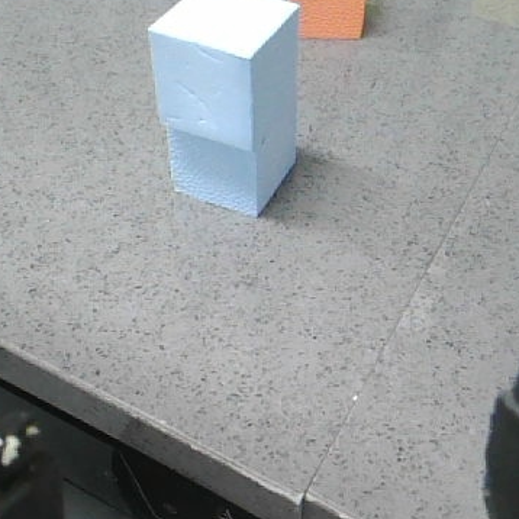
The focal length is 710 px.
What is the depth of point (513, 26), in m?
0.598
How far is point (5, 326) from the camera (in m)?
0.387
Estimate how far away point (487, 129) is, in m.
0.504
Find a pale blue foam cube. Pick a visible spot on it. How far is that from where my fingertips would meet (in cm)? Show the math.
Where the fingertips would meet: pixel (272, 458), depth ≈ 11.7 cm
Pale blue foam cube: pixel (223, 47), depth ≈ 35.7 cm
Ahead = object depth - fingertip depth = 35.7 - 11.7 = 24.0 cm
Right of the fingertips ≈ -1.8 cm
Down from the fingertips ≈ -14.0 cm
Total distance = √(ahead² + right² + down²) = √(24.0² + (-1.8)² + (-14.0)²) = 27.8 cm
